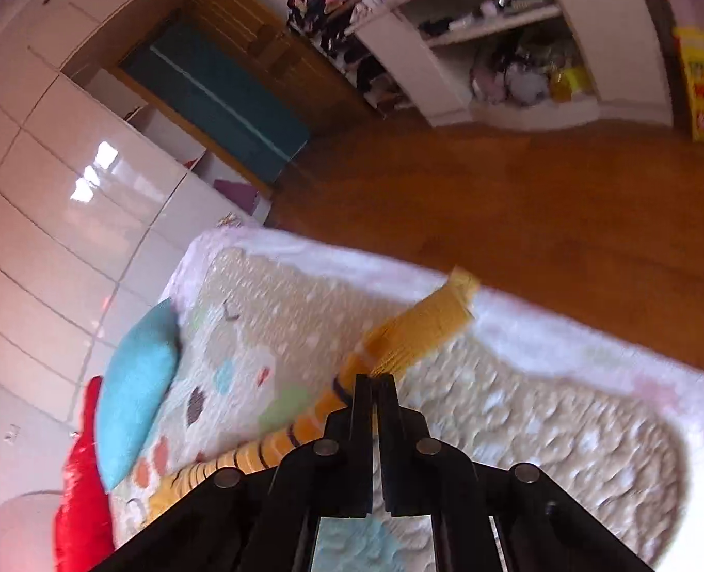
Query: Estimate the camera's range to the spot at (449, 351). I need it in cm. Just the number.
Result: 21.8
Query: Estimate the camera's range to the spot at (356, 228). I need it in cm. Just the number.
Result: 147.2
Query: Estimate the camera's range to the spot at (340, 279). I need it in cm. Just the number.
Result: 34.7
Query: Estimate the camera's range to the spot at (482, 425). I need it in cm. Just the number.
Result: 17.4
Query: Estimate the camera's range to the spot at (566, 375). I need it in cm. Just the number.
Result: 15.8
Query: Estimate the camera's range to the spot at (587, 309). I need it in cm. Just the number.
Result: 60.1
